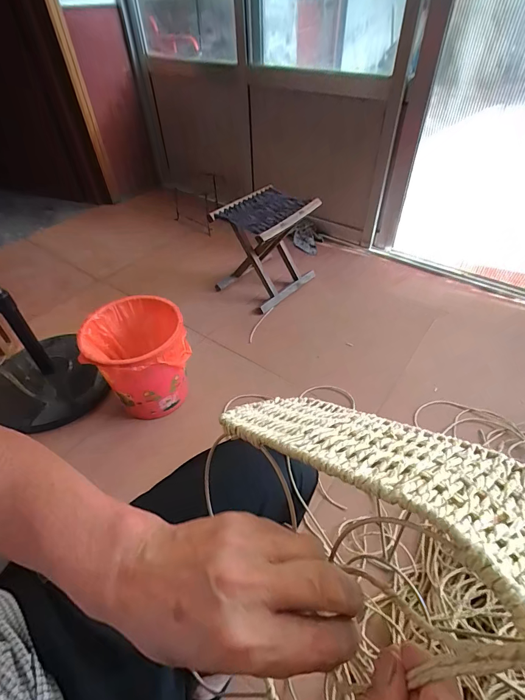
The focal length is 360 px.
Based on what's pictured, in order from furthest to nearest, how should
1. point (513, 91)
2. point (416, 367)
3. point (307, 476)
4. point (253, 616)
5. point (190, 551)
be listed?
1. point (513, 91)
2. point (416, 367)
3. point (307, 476)
4. point (190, 551)
5. point (253, 616)

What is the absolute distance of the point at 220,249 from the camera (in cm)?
161.3

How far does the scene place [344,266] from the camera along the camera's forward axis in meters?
1.466

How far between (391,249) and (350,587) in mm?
1562

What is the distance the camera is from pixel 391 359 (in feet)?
3.685

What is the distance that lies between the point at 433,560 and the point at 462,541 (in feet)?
2.267

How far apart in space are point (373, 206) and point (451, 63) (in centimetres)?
49.1

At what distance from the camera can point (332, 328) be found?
1.253 metres

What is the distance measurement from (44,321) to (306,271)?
1031 mm

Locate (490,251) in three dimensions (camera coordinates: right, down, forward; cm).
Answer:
(111.3, -48.3, 176.3)

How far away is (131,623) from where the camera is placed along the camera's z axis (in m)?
0.215

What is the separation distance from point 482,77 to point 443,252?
2.547ft

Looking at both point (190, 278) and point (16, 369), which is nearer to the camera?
point (16, 369)

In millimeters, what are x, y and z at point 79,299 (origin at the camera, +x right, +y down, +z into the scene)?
(-685, -188, 1352)

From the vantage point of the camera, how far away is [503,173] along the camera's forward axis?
1.473 metres

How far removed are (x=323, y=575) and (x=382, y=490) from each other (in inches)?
2.27

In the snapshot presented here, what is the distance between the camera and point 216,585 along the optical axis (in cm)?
18.9

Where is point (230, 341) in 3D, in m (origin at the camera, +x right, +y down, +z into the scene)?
(-0.110, -0.028, 1.247)

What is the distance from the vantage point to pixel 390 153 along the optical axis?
1.352 meters

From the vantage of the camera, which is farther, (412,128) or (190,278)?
(190,278)

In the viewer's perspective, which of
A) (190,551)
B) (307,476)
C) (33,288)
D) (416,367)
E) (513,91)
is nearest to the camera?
(190,551)

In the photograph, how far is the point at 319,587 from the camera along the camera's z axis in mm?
191

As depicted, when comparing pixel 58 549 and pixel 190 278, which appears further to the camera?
pixel 190 278
